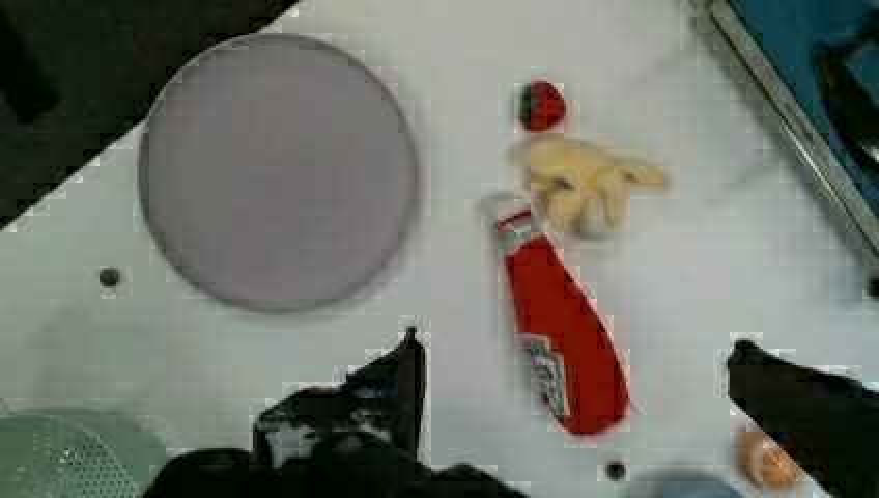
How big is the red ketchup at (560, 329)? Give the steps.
Actual span ≈ 19.5 cm
Edge pixels: (515, 214), (600, 430)
Span in pixels = √((600 - 515)² + (430 - 214)²) = 232 px
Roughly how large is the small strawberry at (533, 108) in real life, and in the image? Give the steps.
Actual span ≈ 4.1 cm
Edge pixels: (519, 116), (561, 95)
Span in pixels = √((561 - 519)² + (116 - 95)²) = 47 px
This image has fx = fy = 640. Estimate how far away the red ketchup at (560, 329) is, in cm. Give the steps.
Distance = focal length · actual span / span in pixels = 640 · 19.5 / 232 = 53.8 cm
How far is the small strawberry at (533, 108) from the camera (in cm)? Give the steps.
Distance = focal length · actual span / span in pixels = 640 · 4.1 / 47 = 55.8 cm
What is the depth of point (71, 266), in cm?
54.4
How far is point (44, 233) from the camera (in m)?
0.543
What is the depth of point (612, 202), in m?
0.545
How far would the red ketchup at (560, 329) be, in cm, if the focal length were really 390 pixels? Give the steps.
Distance = focal length · actual span / span in pixels = 390 · 19.5 / 232 = 32.8 cm
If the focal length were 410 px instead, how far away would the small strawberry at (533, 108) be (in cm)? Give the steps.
Distance = focal length · actual span / span in pixels = 410 · 4.1 / 47 = 35.8 cm
